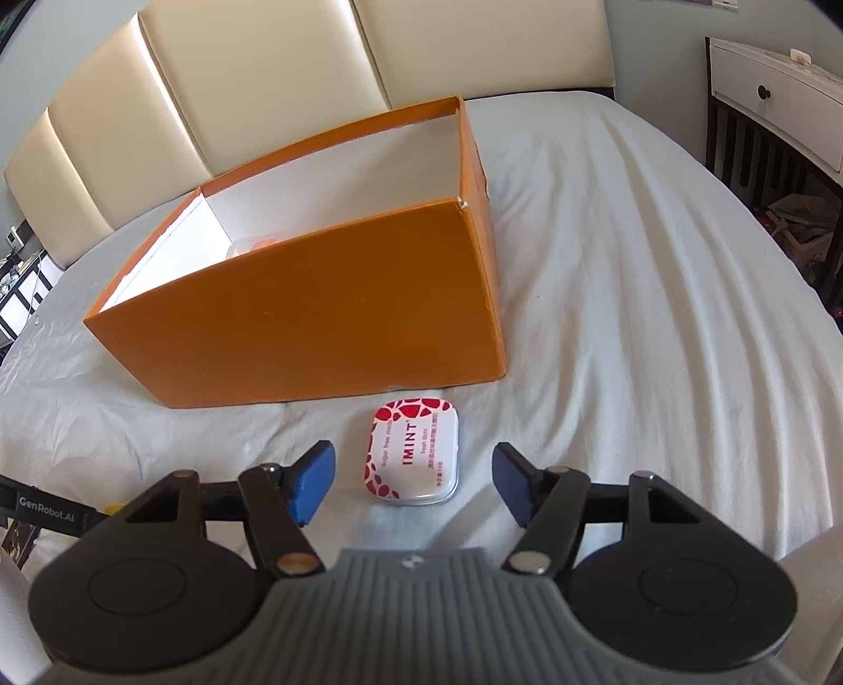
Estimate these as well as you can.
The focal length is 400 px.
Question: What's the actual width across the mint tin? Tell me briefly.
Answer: Approximately 4.7 centimetres.

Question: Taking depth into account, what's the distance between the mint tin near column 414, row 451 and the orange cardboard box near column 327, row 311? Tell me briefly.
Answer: Estimated: 8.1 centimetres.

